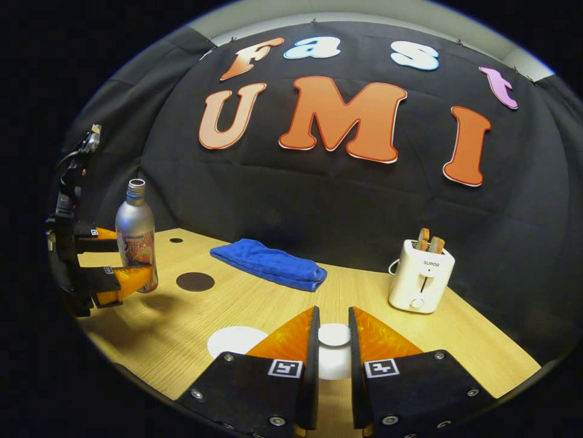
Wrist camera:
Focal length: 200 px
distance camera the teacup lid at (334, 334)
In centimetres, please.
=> 10.4 cm.
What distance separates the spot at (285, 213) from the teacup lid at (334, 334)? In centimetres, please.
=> 55.8 cm.
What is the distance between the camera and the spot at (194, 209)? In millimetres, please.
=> 760 mm.
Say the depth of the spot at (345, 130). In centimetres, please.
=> 51.1 cm.
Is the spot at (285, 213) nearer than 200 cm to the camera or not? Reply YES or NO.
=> YES.
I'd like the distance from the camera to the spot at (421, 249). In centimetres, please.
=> 38.9 cm.
